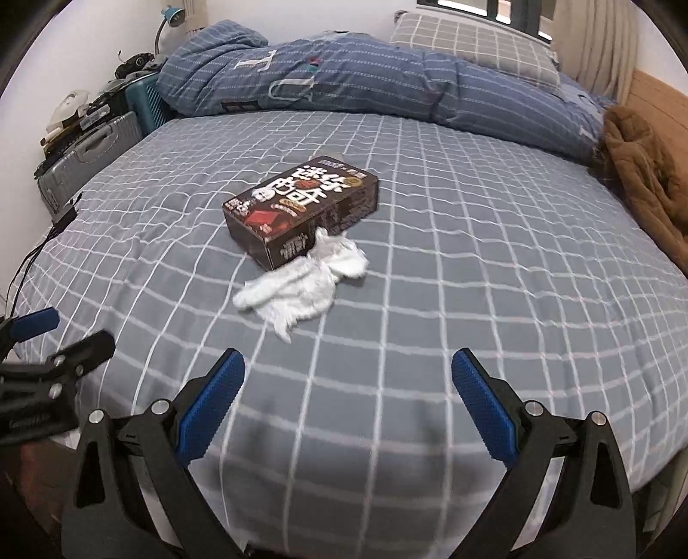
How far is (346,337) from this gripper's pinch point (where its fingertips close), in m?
0.073

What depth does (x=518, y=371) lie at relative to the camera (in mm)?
175

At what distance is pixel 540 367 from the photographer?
176mm

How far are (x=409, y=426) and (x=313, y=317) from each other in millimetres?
114

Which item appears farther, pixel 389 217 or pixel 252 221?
pixel 389 217

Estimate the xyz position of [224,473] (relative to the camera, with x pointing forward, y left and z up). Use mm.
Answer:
(127, 84, -128)

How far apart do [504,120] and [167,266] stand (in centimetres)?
83.1

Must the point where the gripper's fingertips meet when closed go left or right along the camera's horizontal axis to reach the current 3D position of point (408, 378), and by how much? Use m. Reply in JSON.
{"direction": "right", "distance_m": 0.040}

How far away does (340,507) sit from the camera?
117mm

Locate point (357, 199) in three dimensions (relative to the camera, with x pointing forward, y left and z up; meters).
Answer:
(0.270, -0.008, 0.085)

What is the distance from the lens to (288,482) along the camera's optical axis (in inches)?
5.01

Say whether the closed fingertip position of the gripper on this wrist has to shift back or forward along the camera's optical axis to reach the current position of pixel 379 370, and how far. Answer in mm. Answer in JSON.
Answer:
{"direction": "forward", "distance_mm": 52}

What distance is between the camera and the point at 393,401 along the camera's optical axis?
0.536 feet

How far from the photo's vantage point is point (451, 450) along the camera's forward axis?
0.137m

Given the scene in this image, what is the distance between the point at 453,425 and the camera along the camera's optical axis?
149 mm

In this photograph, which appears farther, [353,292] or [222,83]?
[222,83]

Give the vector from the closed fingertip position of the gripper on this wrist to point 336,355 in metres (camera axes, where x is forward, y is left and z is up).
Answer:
(0.062, 0.011, -0.019)

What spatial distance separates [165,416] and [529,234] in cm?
39.5

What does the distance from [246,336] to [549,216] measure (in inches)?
18.00

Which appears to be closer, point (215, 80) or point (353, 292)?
point (353, 292)

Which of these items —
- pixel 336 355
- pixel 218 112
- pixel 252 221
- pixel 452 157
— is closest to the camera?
pixel 336 355

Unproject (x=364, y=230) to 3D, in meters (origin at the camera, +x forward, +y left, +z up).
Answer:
(0.283, -0.016, 0.054)

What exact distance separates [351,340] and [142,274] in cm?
23.6

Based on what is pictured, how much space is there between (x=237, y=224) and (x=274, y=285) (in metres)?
0.073

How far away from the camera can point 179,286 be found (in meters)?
0.227

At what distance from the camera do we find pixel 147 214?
1.027ft

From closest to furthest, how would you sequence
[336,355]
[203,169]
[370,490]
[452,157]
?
[370,490] → [336,355] → [203,169] → [452,157]
